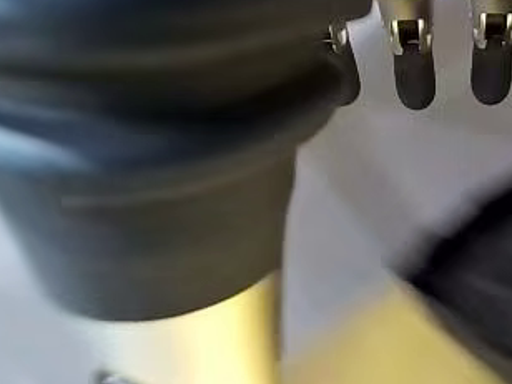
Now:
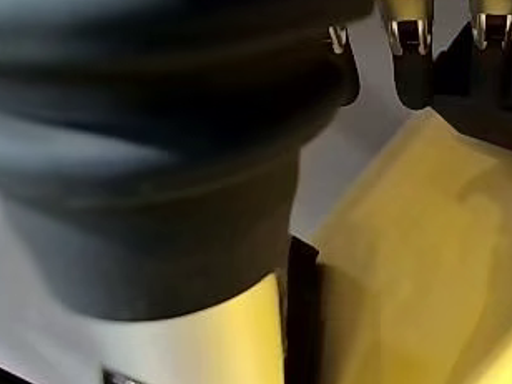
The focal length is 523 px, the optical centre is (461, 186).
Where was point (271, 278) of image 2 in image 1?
on the gripper
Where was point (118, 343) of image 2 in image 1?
on the gripper
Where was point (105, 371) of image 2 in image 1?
on the gripper
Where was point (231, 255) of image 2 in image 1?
on the gripper
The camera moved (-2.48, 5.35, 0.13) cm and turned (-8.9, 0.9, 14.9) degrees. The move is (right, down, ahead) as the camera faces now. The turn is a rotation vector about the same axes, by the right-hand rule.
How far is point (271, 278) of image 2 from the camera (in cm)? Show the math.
Match in image 1: it moves with the camera, so can't triangulate
Depth by eye ≈ 7.3 cm
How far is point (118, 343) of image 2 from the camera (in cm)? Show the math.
Match in image 1: it moves with the camera, so can't triangulate
Depth by eye ≈ 6.4 cm
